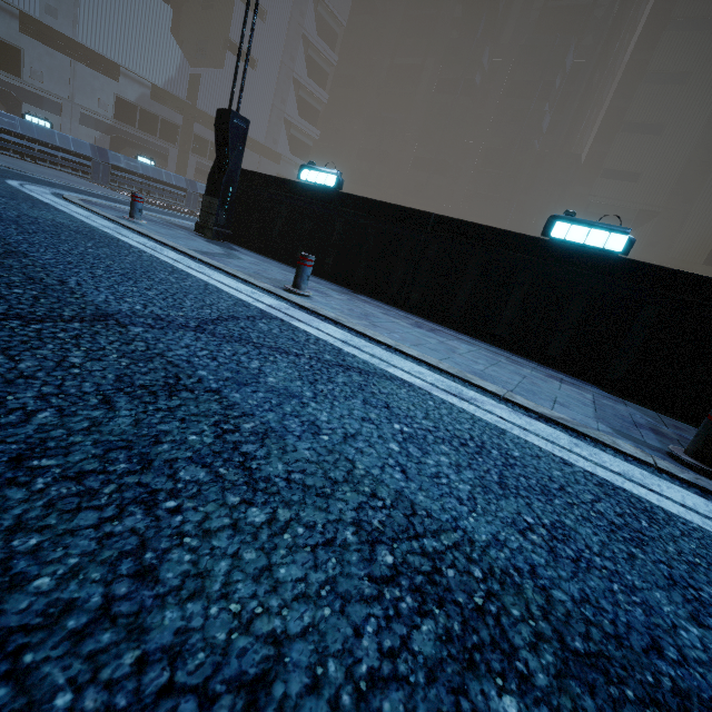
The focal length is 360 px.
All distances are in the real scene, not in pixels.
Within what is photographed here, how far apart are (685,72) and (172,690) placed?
72.0 metres

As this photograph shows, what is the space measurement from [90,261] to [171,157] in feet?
183

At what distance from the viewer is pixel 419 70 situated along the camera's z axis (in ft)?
206

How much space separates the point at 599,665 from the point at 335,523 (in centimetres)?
87

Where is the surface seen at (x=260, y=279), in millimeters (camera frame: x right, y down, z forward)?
(-1516, -1215, 5676)

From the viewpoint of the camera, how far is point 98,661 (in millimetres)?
711

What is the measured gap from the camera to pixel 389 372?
311cm

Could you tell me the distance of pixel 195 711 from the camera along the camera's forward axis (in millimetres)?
685

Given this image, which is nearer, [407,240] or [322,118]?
[407,240]

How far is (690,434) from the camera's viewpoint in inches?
175

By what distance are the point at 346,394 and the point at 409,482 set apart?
859mm

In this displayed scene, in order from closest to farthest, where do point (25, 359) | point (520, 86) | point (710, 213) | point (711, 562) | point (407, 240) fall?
1. point (25, 359)
2. point (711, 562)
3. point (407, 240)
4. point (710, 213)
5. point (520, 86)

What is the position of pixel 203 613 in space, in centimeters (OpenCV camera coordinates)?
(-37, 62, 85)

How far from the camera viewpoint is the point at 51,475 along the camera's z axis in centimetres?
108

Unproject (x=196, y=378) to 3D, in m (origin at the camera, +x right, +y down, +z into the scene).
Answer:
(-0.87, 0.12, 1.94)

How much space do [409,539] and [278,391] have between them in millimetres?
1137

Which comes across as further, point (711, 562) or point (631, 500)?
point (631, 500)

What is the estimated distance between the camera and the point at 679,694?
1.03m

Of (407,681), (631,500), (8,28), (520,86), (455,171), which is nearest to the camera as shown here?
(407,681)

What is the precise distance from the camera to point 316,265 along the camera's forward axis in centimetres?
855

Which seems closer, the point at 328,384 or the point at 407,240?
the point at 328,384

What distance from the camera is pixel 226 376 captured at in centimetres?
207

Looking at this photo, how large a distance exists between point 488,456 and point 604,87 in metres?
86.7
